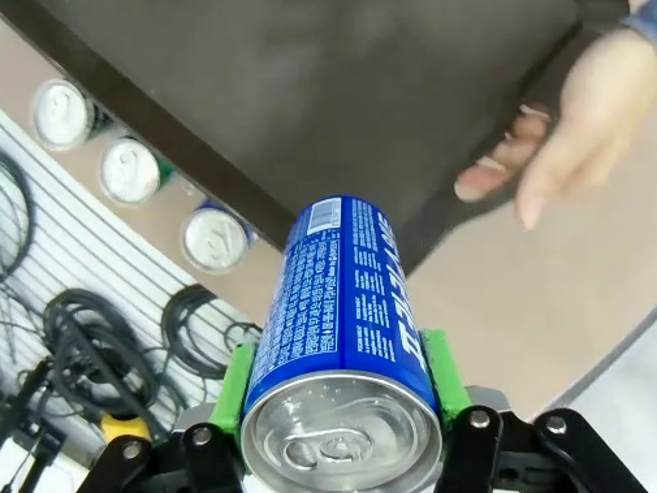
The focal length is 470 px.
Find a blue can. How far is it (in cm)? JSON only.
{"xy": [341, 426], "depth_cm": 10.4}
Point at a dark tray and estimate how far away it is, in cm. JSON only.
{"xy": [299, 55], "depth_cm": 29.1}
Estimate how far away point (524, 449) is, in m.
0.094
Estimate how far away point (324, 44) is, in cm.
28.9
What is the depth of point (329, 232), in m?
0.166
